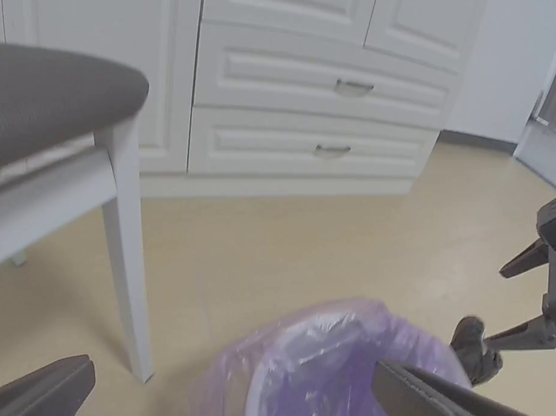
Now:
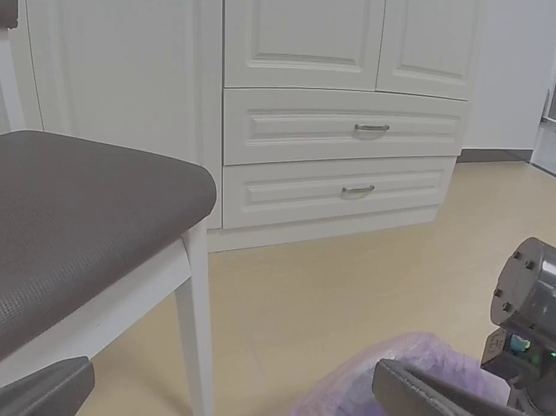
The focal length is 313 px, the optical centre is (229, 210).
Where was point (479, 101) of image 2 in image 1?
[470, 85]
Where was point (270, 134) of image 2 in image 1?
[246, 77]
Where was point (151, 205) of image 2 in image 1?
[60, 92]
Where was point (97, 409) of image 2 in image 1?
[35, 345]
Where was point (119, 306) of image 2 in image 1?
[20, 212]
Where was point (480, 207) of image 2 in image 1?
[456, 188]
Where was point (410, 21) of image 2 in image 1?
out of view
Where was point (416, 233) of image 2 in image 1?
[388, 203]
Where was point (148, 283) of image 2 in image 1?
[60, 191]
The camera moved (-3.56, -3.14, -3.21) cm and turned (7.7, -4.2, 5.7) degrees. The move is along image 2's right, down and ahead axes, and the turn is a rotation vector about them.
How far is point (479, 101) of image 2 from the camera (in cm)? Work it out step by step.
Same point in image 1: (470, 85)
Lens distortion: too large to triangulate
Depth by eye: about 144.4 cm
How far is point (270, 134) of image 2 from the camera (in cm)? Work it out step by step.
Same point in image 1: (246, 77)
Lens distortion: too large to triangulate
Depth by eye: about 72.8 cm
